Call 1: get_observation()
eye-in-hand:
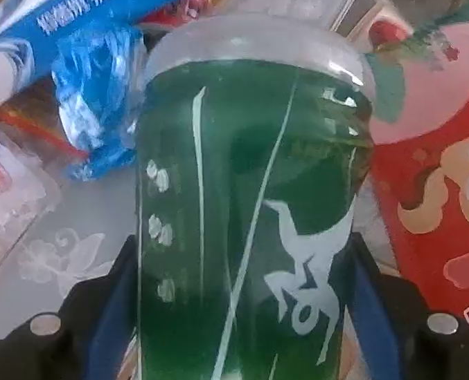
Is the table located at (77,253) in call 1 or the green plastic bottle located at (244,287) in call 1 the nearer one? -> The green plastic bottle sits closer.
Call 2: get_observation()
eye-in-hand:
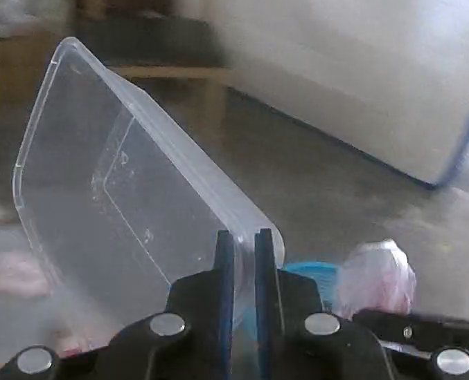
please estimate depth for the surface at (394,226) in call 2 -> Approximately 120.1 cm.
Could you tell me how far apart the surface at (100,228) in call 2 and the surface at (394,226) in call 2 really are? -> My estimate is 112.0 cm.
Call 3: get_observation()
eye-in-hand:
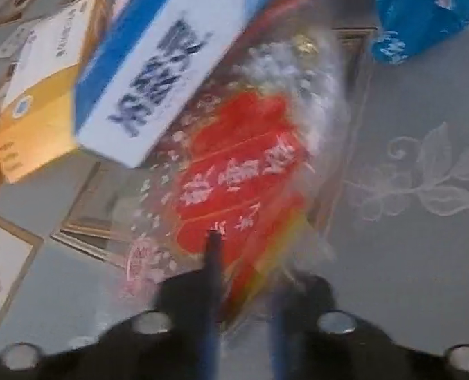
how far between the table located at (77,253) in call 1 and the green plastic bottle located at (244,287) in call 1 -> Looks like 13.0 cm.
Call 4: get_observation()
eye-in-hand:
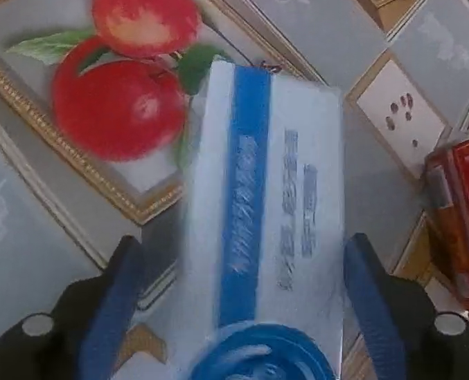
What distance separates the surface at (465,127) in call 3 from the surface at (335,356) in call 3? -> My estimate is 10.3 cm.
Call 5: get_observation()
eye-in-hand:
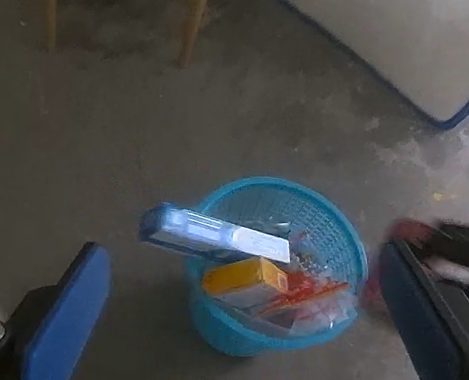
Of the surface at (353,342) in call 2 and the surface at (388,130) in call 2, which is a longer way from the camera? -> That would be the surface at (388,130) in call 2.
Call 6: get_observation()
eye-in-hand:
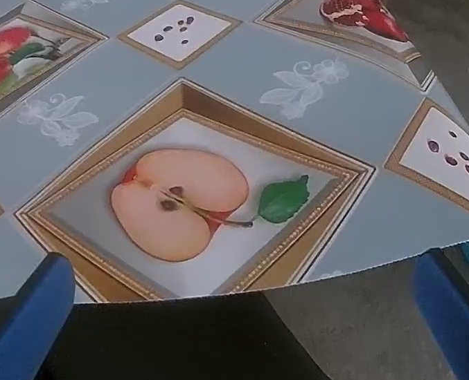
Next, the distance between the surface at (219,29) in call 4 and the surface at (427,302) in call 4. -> Approximately 14.2 cm.
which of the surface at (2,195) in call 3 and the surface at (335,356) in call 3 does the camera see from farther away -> The surface at (2,195) in call 3 is the farther one.
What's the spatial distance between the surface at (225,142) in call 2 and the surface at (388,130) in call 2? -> I'd say 56.6 cm.
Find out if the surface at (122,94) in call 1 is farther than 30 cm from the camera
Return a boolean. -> false
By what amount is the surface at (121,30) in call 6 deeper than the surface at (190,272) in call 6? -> 10.9 cm behind.
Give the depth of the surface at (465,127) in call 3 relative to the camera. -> Its depth is about 13.7 cm.
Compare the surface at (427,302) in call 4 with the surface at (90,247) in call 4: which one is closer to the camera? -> Pretty sure it's the surface at (427,302) in call 4.
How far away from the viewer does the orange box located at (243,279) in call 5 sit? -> The camera is 46.6 cm from the orange box located at (243,279) in call 5.
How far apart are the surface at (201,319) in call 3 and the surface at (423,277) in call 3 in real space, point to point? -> Around 7.3 cm.
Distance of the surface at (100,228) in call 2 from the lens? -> About 22.8 cm.
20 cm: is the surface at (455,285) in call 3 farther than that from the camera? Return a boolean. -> false
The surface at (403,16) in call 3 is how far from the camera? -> Roughly 13.6 cm.
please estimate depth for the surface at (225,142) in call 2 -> Roughly 146.2 cm from the viewpoint.
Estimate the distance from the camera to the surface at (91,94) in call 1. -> It's 15.2 cm away.
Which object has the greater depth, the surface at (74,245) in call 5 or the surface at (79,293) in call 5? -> That's the surface at (74,245) in call 5.
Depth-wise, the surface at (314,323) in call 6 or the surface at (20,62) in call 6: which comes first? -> Should be the surface at (20,62) in call 6.
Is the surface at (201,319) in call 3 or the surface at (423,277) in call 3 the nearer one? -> That would be the surface at (201,319) in call 3.
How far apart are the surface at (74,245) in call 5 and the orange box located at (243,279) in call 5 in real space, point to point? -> About 37.0 cm, straight-line.
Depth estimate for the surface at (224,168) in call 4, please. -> That's 11.9 cm.
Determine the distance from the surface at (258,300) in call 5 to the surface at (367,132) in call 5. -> About 72.6 cm, straight-line.
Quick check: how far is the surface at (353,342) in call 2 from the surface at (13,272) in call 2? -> Roughly 37.2 cm.
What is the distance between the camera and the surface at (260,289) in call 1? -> The surface at (260,289) in call 1 sits about 9.4 cm away.
